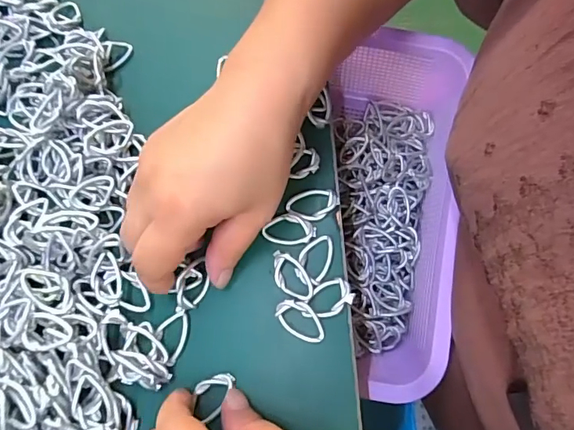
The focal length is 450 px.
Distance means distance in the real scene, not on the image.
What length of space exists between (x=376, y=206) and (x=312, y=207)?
8.4 cm

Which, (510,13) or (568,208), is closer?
(568,208)

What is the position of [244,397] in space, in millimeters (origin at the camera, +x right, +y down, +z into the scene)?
(-23, 100, 250)

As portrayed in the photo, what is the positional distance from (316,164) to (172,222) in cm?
10.7

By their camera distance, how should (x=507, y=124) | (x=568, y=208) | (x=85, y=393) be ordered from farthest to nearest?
(x=85, y=393), (x=507, y=124), (x=568, y=208)

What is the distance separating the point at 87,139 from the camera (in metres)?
0.279

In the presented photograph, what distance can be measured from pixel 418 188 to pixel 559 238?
19.0 centimetres

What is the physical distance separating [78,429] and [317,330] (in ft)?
0.444

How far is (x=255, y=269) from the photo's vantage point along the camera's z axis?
10.87 inches

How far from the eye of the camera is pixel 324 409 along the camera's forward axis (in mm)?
254

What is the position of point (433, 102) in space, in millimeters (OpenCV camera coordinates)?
(125, -96, 373)

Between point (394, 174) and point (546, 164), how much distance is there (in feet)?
0.605

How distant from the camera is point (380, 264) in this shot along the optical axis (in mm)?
345

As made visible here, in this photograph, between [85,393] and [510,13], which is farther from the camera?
[85,393]

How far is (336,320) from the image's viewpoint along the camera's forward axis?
26.2 cm

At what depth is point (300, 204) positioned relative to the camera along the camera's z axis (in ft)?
0.932

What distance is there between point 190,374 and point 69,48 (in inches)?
9.18

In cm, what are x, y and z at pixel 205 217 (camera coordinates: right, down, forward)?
(-3.9, 0.1, 22.1)

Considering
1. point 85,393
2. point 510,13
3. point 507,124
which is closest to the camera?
point 507,124

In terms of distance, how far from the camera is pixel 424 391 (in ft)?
0.975

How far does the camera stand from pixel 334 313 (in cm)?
26.3

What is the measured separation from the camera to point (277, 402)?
0.834ft

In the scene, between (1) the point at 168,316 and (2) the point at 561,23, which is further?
(1) the point at 168,316
